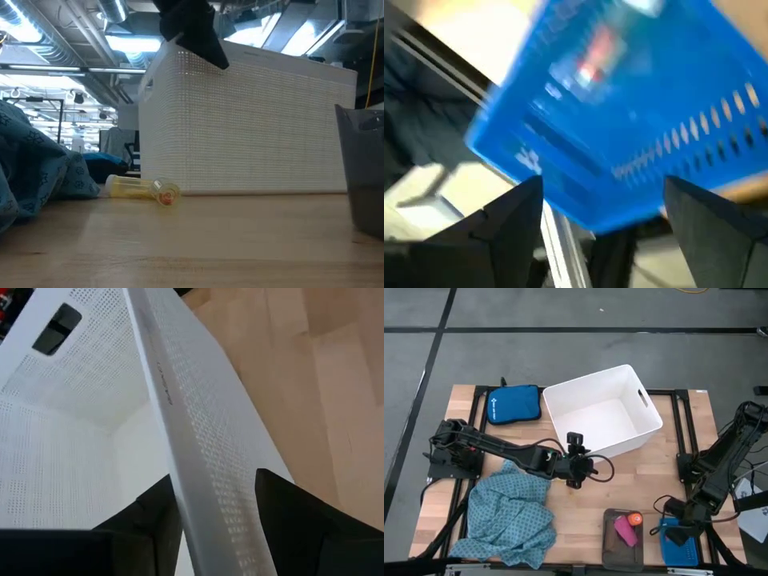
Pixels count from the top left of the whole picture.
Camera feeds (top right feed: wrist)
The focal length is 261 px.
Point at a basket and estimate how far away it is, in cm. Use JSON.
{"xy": [648, 120], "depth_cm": 17.7}
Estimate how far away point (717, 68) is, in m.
0.141
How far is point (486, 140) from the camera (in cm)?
17.1
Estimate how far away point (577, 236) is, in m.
0.201
